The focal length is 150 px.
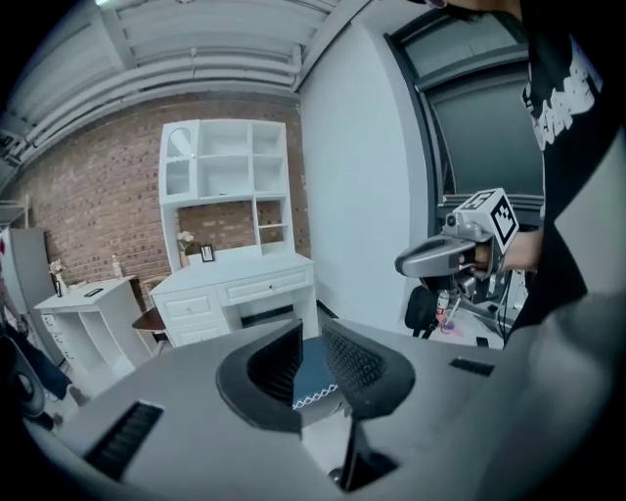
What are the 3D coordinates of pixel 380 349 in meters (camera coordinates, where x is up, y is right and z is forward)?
(-0.053, 0.037, 0.064)

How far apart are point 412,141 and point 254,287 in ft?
3.898

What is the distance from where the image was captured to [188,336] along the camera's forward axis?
657mm

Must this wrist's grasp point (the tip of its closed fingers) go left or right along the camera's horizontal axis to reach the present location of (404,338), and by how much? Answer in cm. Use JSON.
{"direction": "right", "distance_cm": 4.4}

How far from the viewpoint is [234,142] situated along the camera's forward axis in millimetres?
1083

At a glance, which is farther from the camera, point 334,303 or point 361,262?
point 334,303

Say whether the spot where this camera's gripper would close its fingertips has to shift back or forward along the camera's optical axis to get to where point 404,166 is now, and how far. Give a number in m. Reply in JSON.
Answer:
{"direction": "forward", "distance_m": 0.479}

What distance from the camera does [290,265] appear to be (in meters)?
0.923

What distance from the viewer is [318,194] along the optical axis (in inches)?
53.32

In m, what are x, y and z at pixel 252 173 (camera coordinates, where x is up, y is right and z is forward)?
(0.573, -0.445, 1.024)

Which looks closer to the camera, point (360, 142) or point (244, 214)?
point (360, 142)

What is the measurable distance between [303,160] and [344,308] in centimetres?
157.2

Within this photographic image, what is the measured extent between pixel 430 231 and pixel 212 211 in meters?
1.673

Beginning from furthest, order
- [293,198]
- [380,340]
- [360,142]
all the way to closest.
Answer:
[293,198] > [360,142] > [380,340]

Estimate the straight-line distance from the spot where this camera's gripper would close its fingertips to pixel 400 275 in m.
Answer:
0.778

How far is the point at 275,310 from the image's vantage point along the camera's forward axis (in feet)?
5.080

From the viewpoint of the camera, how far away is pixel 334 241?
1.250 m

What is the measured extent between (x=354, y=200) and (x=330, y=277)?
766mm

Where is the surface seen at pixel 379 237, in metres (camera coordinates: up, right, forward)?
(0.063, 0.400, 0.819)

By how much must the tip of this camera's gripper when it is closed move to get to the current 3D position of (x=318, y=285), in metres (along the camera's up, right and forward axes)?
(-0.372, 0.078, 1.543)

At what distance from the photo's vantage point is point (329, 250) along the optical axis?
4.418ft

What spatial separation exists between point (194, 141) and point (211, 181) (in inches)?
14.62

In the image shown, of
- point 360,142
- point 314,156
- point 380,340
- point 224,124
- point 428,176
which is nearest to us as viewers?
point 380,340

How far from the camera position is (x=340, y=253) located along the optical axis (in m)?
1.191

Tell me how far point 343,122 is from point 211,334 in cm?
166.3

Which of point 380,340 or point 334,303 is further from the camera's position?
point 334,303

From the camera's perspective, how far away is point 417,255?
0.523 feet
